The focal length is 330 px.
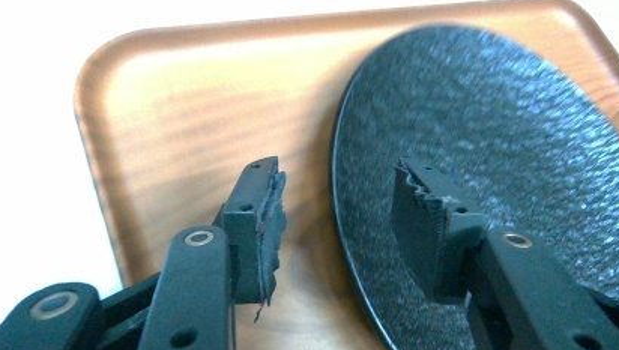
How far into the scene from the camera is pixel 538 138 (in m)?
0.200

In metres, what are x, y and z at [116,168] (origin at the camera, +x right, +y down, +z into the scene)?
(-0.073, -0.002, 0.123)

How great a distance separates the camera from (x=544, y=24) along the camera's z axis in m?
0.269

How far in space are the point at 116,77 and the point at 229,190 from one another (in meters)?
0.066

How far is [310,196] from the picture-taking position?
0.486 feet

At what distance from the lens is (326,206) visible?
0.148 metres

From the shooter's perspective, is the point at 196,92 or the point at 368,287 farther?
the point at 196,92

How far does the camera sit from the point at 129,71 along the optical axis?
0.450 feet

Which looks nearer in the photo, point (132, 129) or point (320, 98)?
point (132, 129)

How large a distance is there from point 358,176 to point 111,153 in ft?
0.329

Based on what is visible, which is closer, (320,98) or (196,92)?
(196,92)

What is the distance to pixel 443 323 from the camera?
0.130 meters

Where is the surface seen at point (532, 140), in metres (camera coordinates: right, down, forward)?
(0.136, -0.021, 0.198)

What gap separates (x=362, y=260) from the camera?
128 mm

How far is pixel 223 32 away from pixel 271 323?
131 millimetres

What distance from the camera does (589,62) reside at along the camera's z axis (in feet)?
0.899

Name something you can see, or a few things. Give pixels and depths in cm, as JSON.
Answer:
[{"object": "brown wooden tray", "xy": [176, 107], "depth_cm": 14.0}, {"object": "dark round textured plate", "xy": [499, 122], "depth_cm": 19.5}]

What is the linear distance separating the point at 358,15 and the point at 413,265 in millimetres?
153
